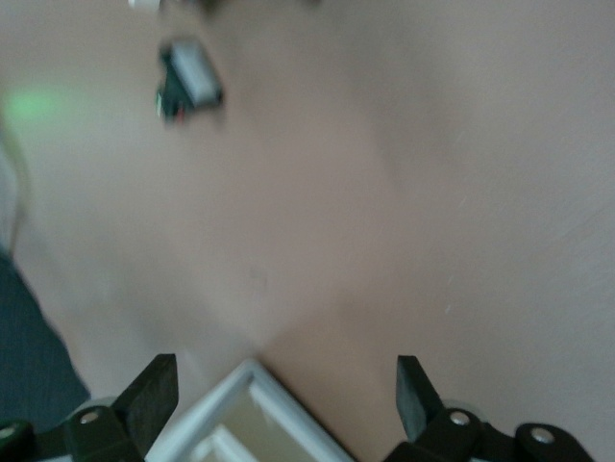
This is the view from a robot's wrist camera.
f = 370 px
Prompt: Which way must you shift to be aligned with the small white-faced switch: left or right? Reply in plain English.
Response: Left, that's it.

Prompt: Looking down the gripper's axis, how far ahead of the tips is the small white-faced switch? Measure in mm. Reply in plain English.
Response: 128 mm in the pointing direction.

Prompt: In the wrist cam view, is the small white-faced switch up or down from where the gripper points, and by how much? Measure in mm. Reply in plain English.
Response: Jog 166 mm up.

